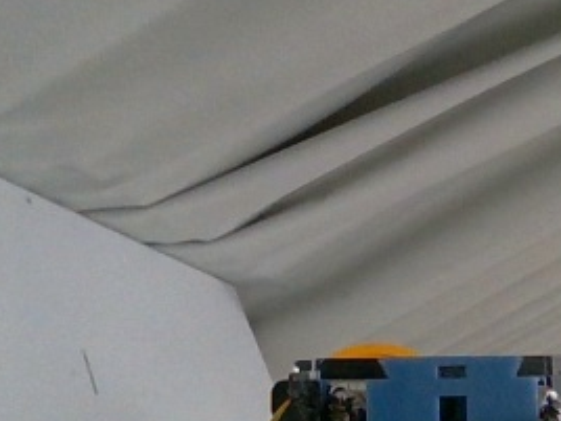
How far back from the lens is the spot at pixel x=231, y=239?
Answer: 88 cm
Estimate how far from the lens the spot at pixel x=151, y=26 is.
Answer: 56 cm
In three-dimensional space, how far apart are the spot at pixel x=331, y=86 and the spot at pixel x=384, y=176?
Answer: 18 cm
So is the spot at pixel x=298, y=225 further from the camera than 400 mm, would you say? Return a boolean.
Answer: True
